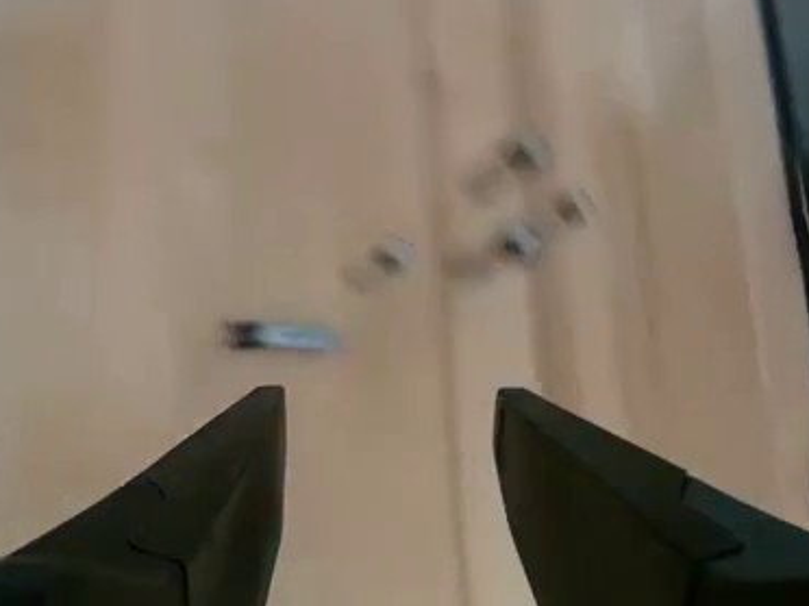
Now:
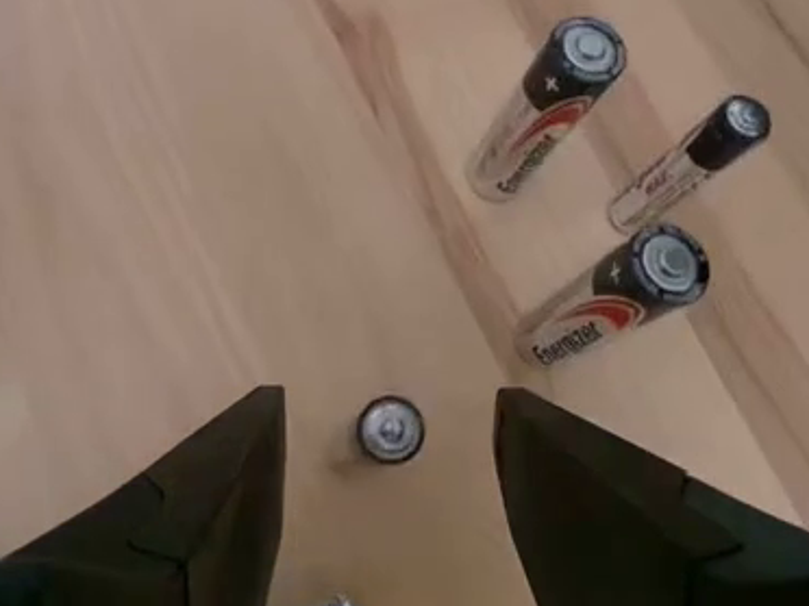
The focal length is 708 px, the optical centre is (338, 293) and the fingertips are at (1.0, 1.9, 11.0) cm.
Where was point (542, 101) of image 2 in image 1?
[509, 160]
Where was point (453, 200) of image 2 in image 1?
[444, 189]
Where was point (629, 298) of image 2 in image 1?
[507, 250]
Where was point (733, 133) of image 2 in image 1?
[575, 207]
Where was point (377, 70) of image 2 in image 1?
[437, 111]
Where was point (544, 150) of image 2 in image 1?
[499, 180]
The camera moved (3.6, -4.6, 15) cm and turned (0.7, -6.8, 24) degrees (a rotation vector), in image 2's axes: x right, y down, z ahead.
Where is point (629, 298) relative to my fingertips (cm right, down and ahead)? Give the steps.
Match in image 1: (507, 250)
Lens distortion: small
Corrected for the turn = (507, 250) rotated by (-0.7, 6.8, -24) degrees = (564, 172)
Parallax in y = 172 − 298 = -126 px
Pixels from centre = 172 − 293 = -121 px
Depth = (focal length × move down − pixels from centre × move ahead) / parallax = (708 × (-4.6) − (-121) × 15) / (-126) = (-3256.8 − (-1815)) / (-126) = -1441.8 / (-126) = 11.4 cm
Right of the camera = (x − centre x) × depth / focal length = (629 − 338) × 11.4 / 708 = 4.7 cm
Down from the camera = (y − centre y) × depth / focal length = (298 − 293) × 11.4 / 708 = 0.1 cm
Offset = (right, down, depth) − fingertips = (4.7, 0.1, 11.4) − (1.0, 1.9, 11.0) = (3.7, -1.8, 0.4) cm
Between the fingers? maybe
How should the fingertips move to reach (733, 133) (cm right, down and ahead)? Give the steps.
Match in image 1: (575, 207)
Lens distortion: small
Corrected for the turn = (575, 207) rotated by (-0.7, 6.8, -24) degrees = (612, 101)
Parallax in x = 612 − 733 = -121 px
Pixels from centre = 612 − 338 = 274 px
Depth = (focal length × move right − pixels from centre × move ahead) / parallax = (708 × 3.6 − 274 × 15) / (-121) = (2548.8 − 4110) / (-121) = -1561.2 / (-121) = 12.9 cm
Right of the camera = (x − centre x) × depth / focal length = (733 − 338) × 12.9 / 708 = 7.2 cm
Down from the camera = (y − centre y) × depth / focal length = (133 − 293) × 12.9 / 708 = -2.9 cm
Offset = (right, down, depth) − fingertips = (7.2, -2.9, 12.9) − (1.0, 1.9, 11.0) = (6.2, -4.8, 1.9) cm
Between the fingers? no
